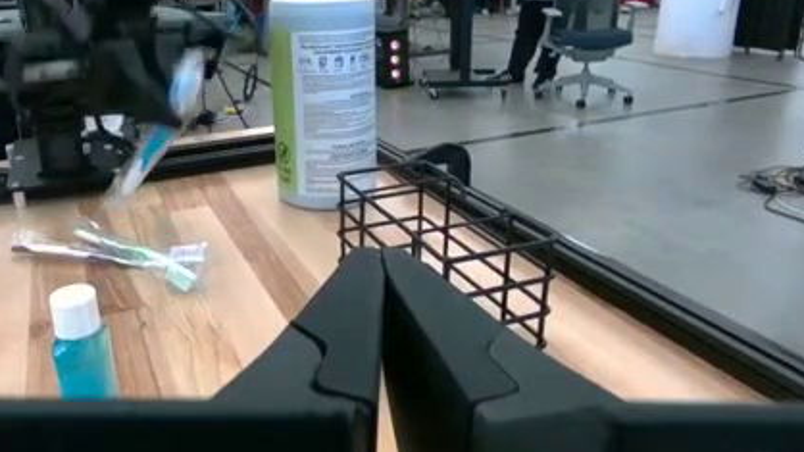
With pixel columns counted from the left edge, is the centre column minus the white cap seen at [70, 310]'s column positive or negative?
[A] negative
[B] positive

B

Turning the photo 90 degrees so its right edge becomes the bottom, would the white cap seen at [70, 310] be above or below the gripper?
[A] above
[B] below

A

